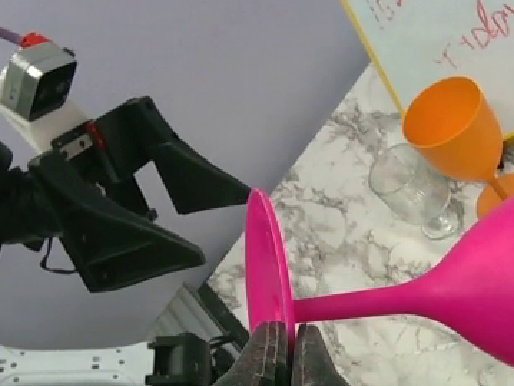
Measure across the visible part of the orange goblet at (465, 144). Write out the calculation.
Actual size ≈ 7.1 cm
Endpoints: (434, 165), (497, 123)
Size in the image = sqrt((497 - 434)^2 + (165 - 123)^2) = 76 px
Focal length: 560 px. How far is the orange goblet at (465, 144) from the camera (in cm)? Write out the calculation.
Depth = focal length * actual size / size in the image = 560 * 7.1 / 76 = 52.3 cm
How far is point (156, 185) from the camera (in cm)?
88.9
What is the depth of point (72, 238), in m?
0.37
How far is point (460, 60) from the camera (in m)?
0.64
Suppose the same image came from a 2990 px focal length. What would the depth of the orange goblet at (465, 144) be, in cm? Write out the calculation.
Depth = focal length * actual size / size in the image = 2990 * 7.1 / 76 = 279.3 cm
